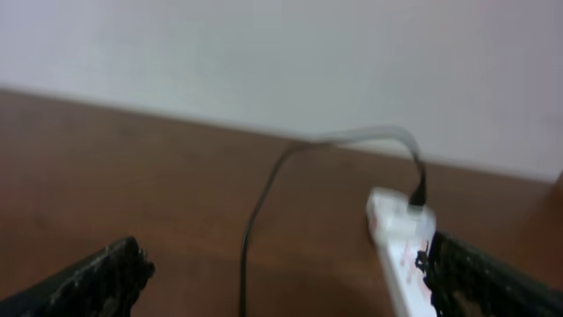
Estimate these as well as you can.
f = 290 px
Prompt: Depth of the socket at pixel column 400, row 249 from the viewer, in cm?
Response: 32.1 centimetres

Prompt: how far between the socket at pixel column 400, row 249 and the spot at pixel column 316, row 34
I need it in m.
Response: 0.391 metres

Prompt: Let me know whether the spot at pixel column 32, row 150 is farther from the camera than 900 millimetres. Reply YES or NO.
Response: NO

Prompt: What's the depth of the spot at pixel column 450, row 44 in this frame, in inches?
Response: 19.8 inches

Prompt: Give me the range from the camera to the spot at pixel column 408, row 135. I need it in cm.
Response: 58.8 centimetres

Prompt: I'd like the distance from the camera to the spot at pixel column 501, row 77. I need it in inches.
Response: 20.3 inches

